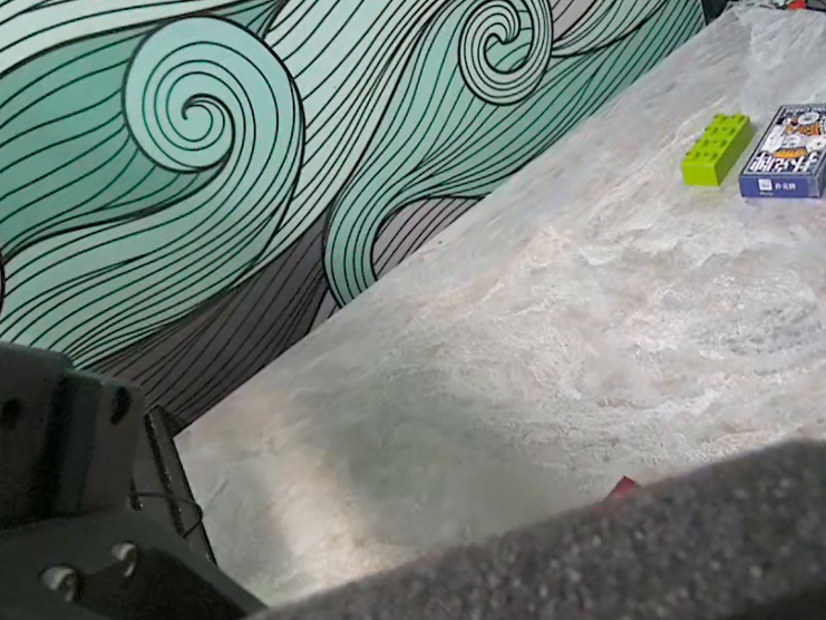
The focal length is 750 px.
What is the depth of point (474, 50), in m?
0.75
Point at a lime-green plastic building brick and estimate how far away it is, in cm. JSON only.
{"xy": [709, 158], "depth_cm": 61.5}
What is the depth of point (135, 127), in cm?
62.1
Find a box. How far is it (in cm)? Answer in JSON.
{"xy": [798, 149], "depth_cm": 57.5}
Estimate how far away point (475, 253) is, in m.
0.68
